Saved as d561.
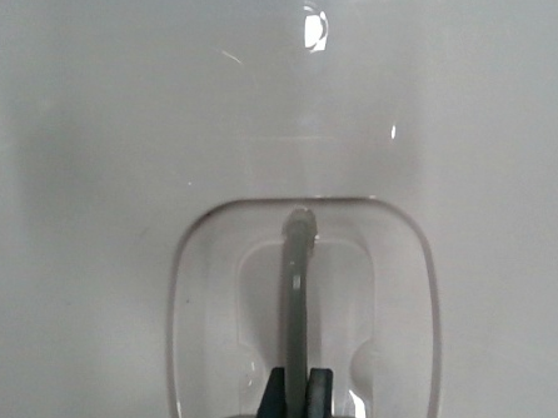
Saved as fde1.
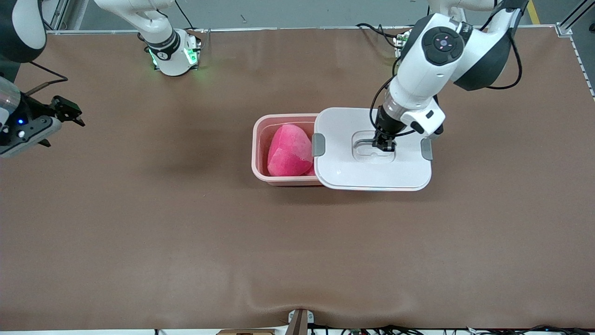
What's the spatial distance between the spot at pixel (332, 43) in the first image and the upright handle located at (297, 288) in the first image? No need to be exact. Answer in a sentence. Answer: The real-world distance between the spot at pixel (332, 43) in the first image and the upright handle located at (297, 288) in the first image is approximately 8 cm.
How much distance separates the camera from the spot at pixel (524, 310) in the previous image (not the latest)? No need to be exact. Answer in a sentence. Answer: The spot at pixel (524, 310) in the previous image (not the latest) lies at roughly 16 cm from the camera.
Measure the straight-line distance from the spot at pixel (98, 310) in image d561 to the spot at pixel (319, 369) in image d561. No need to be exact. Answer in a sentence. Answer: Taking depth into account, the spot at pixel (98, 310) in image d561 and the spot at pixel (319, 369) in image d561 are 8 cm apart.
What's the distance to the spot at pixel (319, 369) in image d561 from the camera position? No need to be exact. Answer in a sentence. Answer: From the lens, the spot at pixel (319, 369) in image d561 is about 16 cm away.
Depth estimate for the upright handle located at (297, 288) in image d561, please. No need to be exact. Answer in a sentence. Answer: In camera coordinates, the upright handle located at (297, 288) in image d561 has a depth of 15 cm.
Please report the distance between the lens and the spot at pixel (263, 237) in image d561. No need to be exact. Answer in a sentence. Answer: The camera sees the spot at pixel (263, 237) in image d561 at a depth of 16 cm.
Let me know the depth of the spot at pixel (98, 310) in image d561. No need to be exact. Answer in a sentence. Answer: The distance from the camera to the spot at pixel (98, 310) in image d561 is 16 cm.
